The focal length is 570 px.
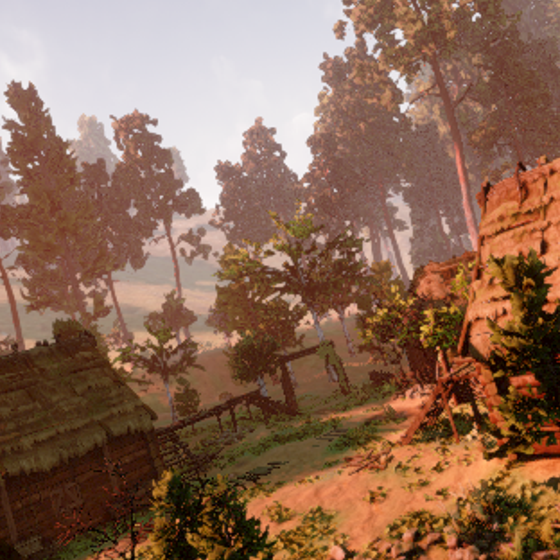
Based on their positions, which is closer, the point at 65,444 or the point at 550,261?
the point at 550,261

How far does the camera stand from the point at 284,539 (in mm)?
16512

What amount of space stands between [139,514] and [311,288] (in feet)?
83.4

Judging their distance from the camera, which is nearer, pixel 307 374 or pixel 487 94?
pixel 307 374

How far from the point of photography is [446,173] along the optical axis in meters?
75.8

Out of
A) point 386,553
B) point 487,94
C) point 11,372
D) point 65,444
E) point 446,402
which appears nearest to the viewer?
point 386,553

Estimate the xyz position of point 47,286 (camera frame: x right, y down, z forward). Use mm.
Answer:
(-25623, 703, 65704)

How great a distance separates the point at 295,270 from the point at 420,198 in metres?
38.3

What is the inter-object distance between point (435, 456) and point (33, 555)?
14706 millimetres

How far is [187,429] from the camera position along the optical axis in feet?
129

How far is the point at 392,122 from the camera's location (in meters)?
75.9

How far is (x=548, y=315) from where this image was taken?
13.3m

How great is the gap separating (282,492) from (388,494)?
435 cm

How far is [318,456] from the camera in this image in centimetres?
2315

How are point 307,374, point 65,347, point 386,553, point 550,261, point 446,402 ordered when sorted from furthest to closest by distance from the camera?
point 307,374, point 65,347, point 446,402, point 550,261, point 386,553

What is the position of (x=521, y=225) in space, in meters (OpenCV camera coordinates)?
(7.42, -1.67, 17.11)

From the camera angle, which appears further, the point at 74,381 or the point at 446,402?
the point at 74,381

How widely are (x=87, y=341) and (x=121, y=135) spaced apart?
47.4 metres

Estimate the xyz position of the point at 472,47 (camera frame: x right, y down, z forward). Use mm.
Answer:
(24378, -29128, 70525)

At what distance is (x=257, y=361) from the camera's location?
119ft

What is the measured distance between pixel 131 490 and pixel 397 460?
11262 millimetres

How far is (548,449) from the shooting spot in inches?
598

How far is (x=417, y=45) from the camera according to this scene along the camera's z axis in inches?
2646
